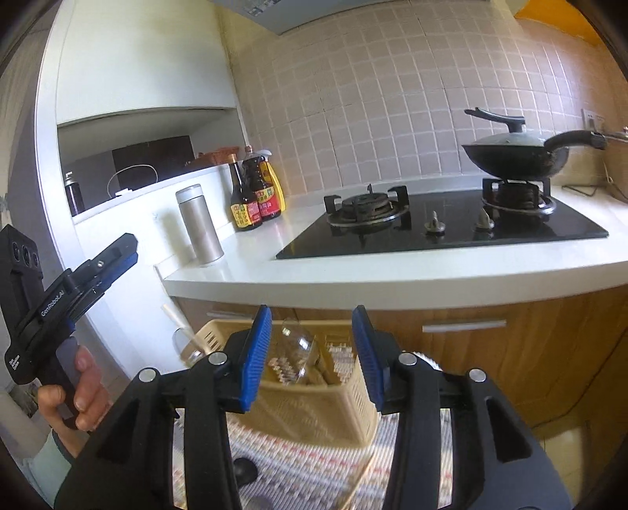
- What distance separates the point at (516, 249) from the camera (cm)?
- 27.6 cm
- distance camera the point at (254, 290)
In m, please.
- 0.417 m
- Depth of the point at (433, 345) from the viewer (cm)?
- 34.6 cm
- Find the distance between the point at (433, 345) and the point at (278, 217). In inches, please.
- 26.6 in
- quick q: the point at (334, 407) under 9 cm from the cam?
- No
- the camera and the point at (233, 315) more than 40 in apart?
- No
